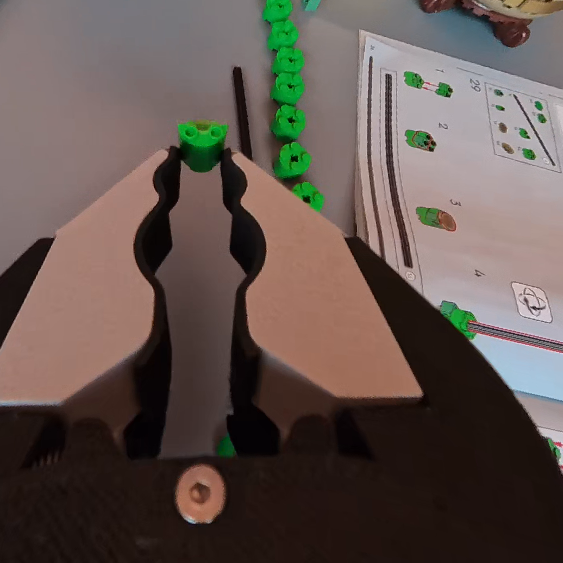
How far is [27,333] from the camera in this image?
0.071m

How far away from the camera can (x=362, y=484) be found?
0.195ft

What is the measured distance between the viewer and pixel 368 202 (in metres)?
0.217

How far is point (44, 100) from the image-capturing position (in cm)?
17.7

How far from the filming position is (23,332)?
71 mm

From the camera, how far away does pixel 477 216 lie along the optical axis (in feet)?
0.783

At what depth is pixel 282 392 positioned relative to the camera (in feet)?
0.248

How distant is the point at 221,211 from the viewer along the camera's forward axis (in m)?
0.196

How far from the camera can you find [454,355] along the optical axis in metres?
0.080
